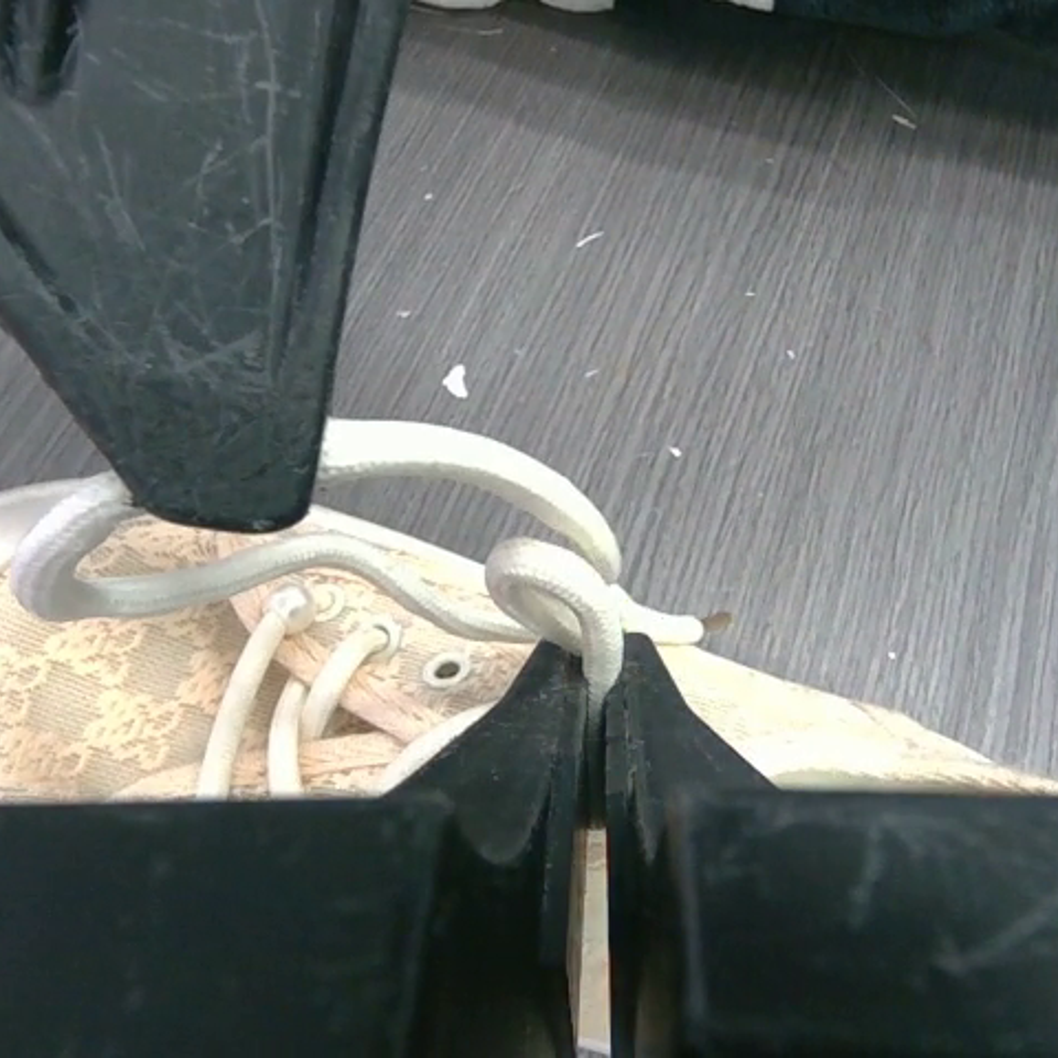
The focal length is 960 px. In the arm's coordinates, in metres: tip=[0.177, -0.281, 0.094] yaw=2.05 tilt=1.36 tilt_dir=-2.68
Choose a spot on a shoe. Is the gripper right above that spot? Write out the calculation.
Shoe: at (82, 651)
Where the gripper would land: (593, 648)
Error right in the picture ~ -0.095 m
Error up in the picture ~ 0.010 m
Picture right, in the arm's axes = (cos(yaw), sin(yaw)) = (cos(2.05), sin(2.05)) = (-0.461, 0.887)
Picture up, in the arm's axes = (-sin(yaw), cos(yaw)) = (-0.887, -0.461)
Move = error right * picture right + error up * picture up = -0.095 * (-0.461, 0.887) + 0.010 * (-0.887, -0.461) = (0.035, -0.089) m
Goal = tip + move = (0.177, -0.281) + (0.035, -0.089) = (0.212, -0.370) m
Distance to move = sqrt(0.035**2 + (-0.089)**2) = 0.096 m
Lined up (within 0.02 m)? 0.096 >= 0.02, so no
